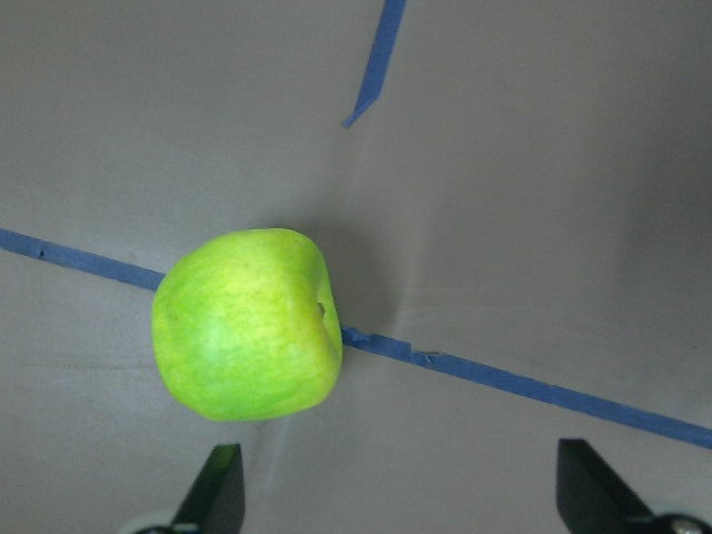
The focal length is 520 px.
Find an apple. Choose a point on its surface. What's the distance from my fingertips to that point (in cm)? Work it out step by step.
Where the fingertips would meet: pixel (396, 453), depth: about 16.0 cm
Apple: pixel (246, 330), depth: about 18.3 cm
Ahead = object depth - fingertip depth = 18.3 - 16.0 = 2.3 cm
Right of the fingertips: about -5.1 cm
Down from the fingertips: about -3.5 cm
Total distance = sqrt(ahead^2 + right^2 + down^2) = sqrt(2.3^2 + (-5.1)^2 + (-3.5)^2) = 6.6 cm
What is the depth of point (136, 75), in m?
0.251
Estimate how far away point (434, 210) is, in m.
0.253
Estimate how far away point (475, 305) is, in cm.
25.6
